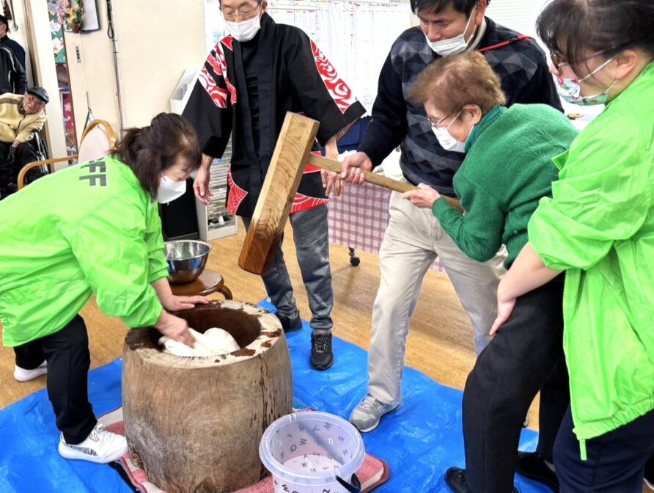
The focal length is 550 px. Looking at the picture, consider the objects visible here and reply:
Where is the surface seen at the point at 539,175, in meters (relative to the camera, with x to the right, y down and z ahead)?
(0.44, -0.15, 1.15)

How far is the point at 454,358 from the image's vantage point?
2204 millimetres

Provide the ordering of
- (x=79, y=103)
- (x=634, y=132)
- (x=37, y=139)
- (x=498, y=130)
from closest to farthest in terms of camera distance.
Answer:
(x=634, y=132) → (x=498, y=130) → (x=79, y=103) → (x=37, y=139)

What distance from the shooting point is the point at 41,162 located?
2.98 meters

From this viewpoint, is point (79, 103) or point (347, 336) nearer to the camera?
point (347, 336)

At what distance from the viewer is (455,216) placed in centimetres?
134

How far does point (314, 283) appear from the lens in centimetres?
214

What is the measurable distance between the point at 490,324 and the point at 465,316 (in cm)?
96

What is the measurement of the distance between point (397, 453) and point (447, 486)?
18 cm

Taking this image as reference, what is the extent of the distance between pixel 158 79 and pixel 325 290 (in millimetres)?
2063

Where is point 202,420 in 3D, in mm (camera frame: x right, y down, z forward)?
(-307, 429, 1362)

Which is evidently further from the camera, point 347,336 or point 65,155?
point 65,155

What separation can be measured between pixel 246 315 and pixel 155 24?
2.44 metres

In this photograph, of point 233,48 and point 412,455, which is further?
point 233,48

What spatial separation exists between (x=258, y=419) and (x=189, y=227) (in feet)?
7.85

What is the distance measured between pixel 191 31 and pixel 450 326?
8.12 feet

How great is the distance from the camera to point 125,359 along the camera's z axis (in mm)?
1459

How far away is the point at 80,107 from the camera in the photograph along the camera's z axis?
3686mm

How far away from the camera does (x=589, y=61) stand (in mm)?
922

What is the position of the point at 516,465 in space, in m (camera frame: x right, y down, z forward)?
(0.53, 0.61, 1.57)

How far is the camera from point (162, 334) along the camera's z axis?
5.06 ft

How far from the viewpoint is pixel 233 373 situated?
1347 mm

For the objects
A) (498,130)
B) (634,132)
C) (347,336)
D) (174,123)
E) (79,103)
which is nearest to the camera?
(634,132)
